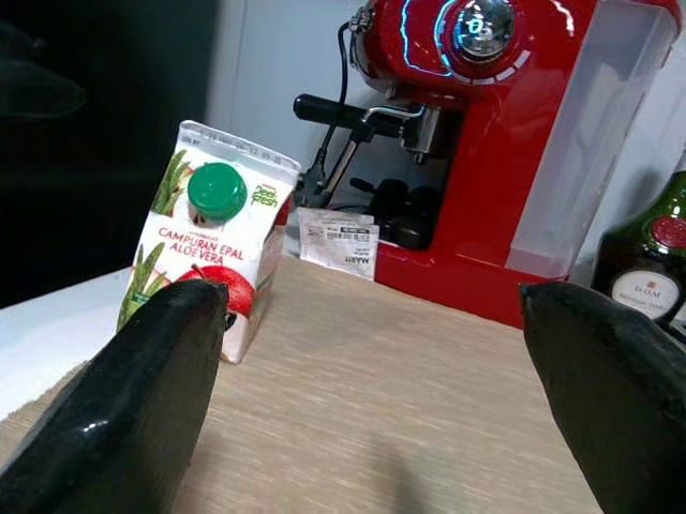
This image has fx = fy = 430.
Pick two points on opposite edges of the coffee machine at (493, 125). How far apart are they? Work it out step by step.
Real span ≈ 26.5 cm
Edges: (351, 61), (609, 178)
Apparent span = sqrt((609 - 351)^2 + (178 - 61)^2) = 283 px
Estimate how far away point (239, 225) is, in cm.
22.7
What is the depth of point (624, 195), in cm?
53.3
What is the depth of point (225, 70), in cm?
64.0
